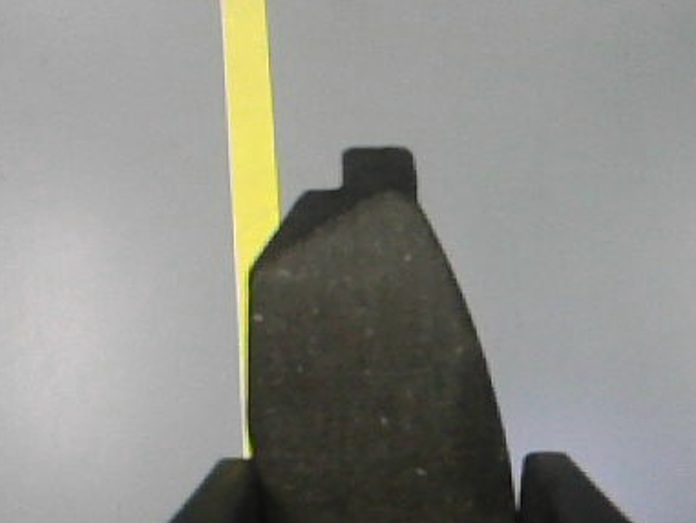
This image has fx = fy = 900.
From the camera, how far is the spot at pixel (596,366), in centimeters? 106.1 cm.
The spot at pixel (70,295) — depth, in centimeters? 108.4 cm.
How far is the spot at pixel (123,143) from me, looking through this camera, in centimeters? 113.4 cm.
Estimate depth: the spot at pixel (282,66). Use centimeters. 118.1 cm.
How far is the spot at pixel (41,180) from the spot at pixel (70,295), in centimeters? 15.0 cm.
Straight-line distance, the spot at pixel (596,366) to the spot at pixel (61,192), in centimeters? 67.9 cm.
At what distance from the camera does the spot at pixel (232,156) appear, in centimeters? 113.9 cm.
